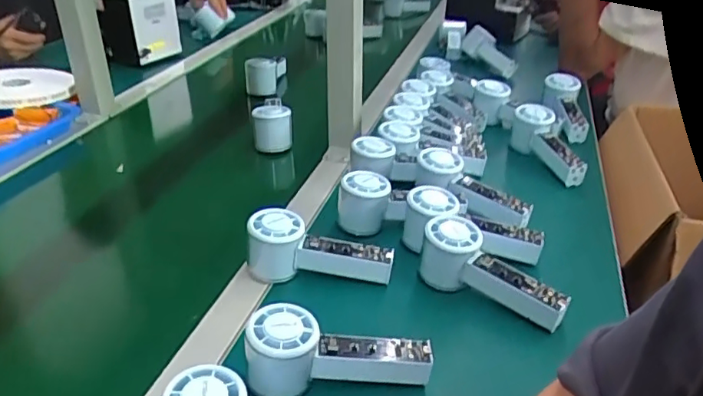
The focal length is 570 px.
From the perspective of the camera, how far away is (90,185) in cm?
113.3

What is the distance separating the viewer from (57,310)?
151.9cm

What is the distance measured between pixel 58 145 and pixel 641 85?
1.05 m

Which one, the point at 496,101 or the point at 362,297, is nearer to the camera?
the point at 362,297

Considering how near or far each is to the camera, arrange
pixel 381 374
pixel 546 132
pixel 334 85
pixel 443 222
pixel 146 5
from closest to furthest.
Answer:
pixel 381 374, pixel 443 222, pixel 546 132, pixel 334 85, pixel 146 5

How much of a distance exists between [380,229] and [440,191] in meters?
0.09

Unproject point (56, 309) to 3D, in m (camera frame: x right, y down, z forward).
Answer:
(-0.780, 0.295, 1.517)

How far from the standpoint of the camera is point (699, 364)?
0.28 m

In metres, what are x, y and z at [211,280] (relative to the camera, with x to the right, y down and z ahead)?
(-0.323, 0.190, 1.325)

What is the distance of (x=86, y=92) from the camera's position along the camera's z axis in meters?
0.93

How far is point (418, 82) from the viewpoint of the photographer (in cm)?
102.4

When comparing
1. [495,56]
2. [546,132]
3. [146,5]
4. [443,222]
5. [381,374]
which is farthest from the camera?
[495,56]

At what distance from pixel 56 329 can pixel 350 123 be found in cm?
108.0

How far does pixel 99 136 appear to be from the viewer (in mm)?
951

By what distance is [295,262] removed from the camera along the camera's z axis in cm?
60.5

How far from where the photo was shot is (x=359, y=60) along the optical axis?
0.99m

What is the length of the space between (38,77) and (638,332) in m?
1.00

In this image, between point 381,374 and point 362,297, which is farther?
point 362,297

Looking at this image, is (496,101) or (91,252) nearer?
(496,101)

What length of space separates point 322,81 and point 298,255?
1.28 m

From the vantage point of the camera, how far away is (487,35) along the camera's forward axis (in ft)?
4.47

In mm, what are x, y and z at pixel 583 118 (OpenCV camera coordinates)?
(381, -130, 942)

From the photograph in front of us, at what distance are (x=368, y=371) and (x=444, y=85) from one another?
0.69 m
